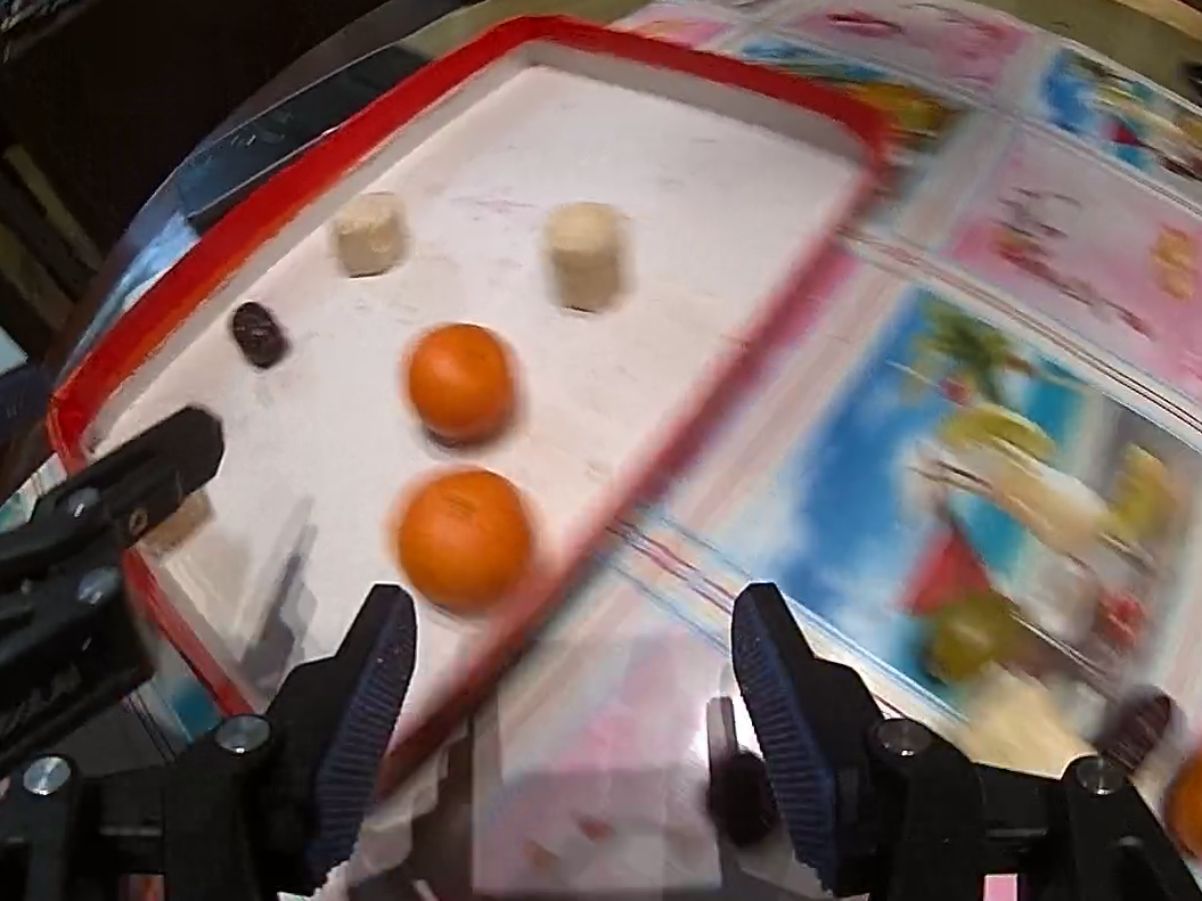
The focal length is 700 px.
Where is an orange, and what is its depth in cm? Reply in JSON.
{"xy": [460, 535], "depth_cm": 16.2}
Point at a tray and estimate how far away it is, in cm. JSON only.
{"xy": [738, 170], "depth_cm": 26.4}
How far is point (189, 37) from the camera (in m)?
0.938
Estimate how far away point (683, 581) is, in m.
0.179
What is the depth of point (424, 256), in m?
0.261
